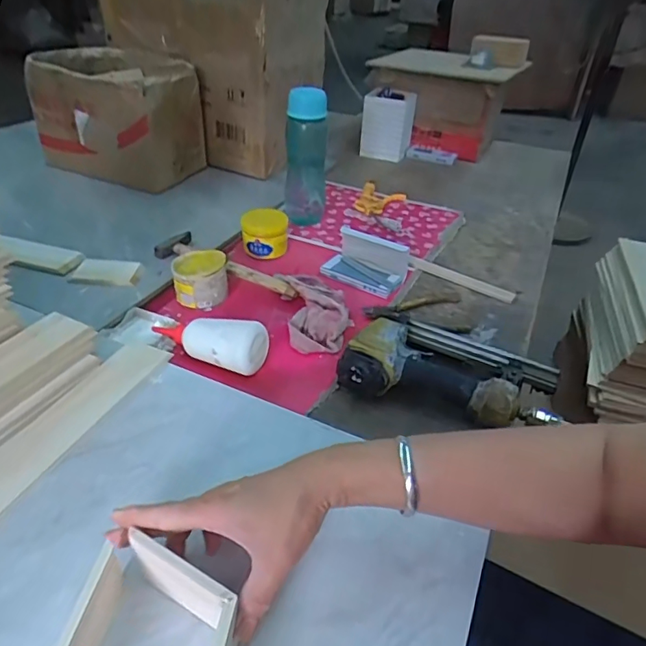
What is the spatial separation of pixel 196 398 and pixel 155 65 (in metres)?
0.908

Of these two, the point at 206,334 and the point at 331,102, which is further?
the point at 331,102

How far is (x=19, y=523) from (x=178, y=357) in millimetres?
257

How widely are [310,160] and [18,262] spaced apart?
1.722 ft

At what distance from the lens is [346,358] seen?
56.0cm

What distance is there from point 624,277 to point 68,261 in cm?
87.1

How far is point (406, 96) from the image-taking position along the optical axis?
4.423 feet

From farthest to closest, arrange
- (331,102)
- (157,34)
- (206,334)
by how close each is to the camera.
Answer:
(331,102)
(157,34)
(206,334)

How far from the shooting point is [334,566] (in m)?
0.419

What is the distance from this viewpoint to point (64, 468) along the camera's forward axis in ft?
1.580

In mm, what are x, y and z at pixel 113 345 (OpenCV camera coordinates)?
(-264, 28, 630)

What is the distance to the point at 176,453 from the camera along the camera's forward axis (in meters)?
0.497

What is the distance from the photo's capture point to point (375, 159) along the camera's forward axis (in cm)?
134.4

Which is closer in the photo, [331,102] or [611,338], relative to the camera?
[611,338]

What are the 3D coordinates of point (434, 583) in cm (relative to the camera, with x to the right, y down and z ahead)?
(9.1, 21.1, 40.4)

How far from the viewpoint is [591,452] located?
0.339 m

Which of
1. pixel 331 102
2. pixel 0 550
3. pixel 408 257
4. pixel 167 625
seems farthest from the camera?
pixel 331 102

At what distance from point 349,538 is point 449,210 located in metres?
0.768

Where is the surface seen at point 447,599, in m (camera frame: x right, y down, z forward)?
(0.098, 0.218, 0.395)

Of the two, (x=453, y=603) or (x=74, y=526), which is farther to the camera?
(x=74, y=526)

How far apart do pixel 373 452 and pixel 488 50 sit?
1.307m

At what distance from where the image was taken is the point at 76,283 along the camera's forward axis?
2.433ft

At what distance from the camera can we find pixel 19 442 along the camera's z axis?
1.630 ft
